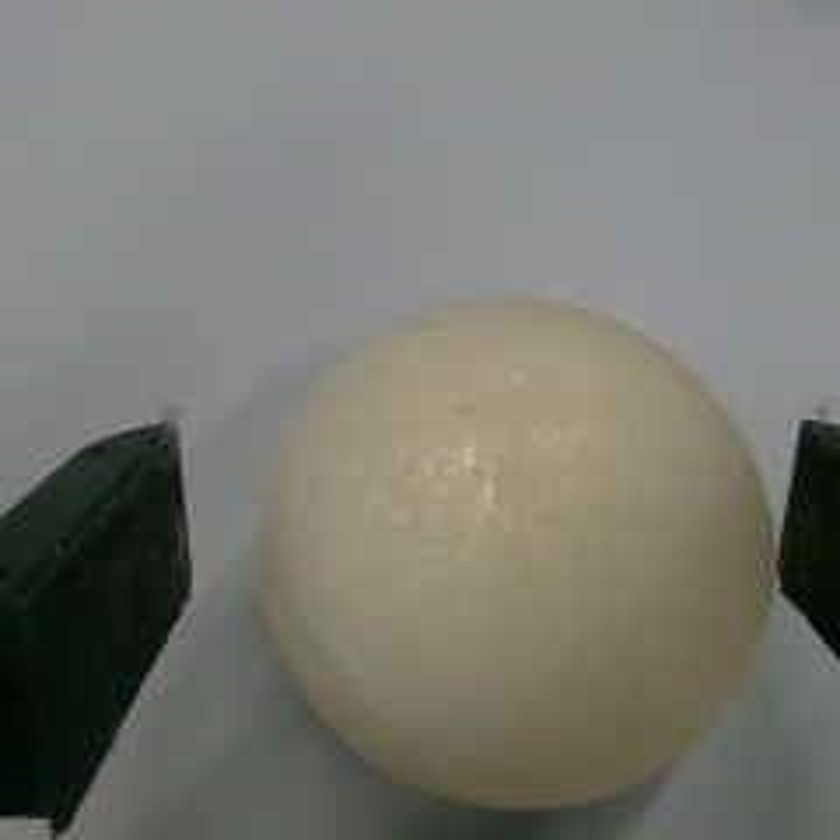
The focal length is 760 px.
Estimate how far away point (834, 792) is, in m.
0.11
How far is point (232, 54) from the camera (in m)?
0.17
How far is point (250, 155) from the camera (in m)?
0.16
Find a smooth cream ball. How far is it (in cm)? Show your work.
Pixel: (516, 526)
Endpoints: (264, 554), (771, 554)
Span in the image = 771 - 264 = 507 px
True span ≈ 6.5 cm
Depth = focal length × true span / span in the image = 760 × 6.5 / 507 = 9.7 cm
